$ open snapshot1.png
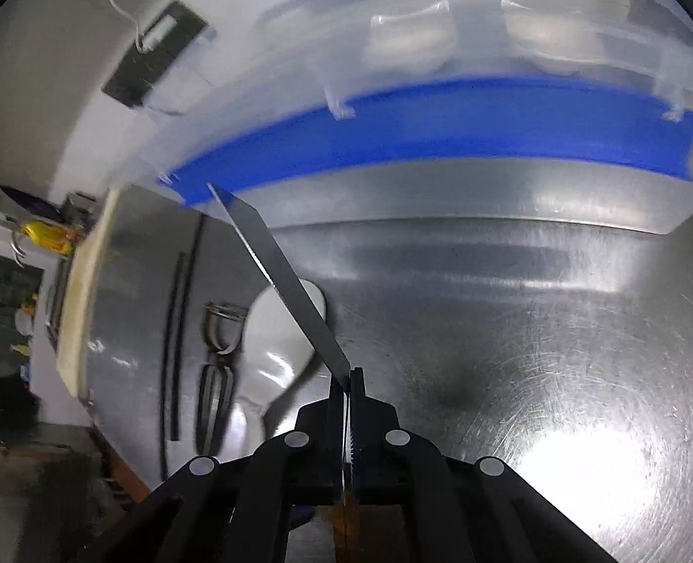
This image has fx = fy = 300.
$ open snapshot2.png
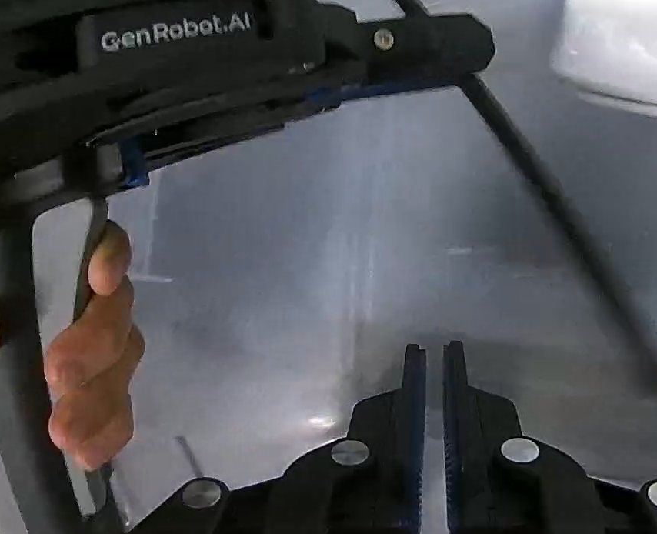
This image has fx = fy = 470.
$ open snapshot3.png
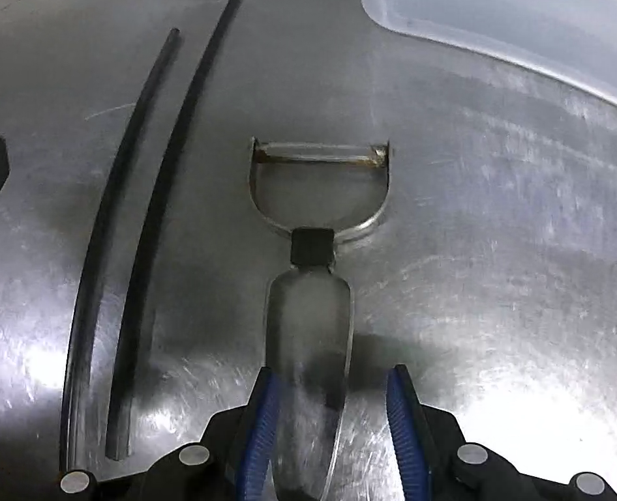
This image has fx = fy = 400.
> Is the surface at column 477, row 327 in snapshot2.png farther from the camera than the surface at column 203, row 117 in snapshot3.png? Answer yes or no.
Yes
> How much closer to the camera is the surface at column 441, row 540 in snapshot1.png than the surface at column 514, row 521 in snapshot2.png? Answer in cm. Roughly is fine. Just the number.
3
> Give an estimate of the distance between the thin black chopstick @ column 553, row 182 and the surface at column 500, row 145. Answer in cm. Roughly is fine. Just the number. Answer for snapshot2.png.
4
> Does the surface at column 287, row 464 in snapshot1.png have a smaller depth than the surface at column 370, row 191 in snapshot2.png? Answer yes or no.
Yes
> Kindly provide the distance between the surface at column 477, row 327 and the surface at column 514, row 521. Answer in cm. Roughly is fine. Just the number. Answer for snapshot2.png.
20
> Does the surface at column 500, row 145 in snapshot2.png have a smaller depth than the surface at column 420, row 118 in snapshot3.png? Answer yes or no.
No
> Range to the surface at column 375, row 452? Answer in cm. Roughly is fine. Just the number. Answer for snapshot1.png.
7
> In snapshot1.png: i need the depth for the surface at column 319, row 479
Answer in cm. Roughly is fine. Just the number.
6
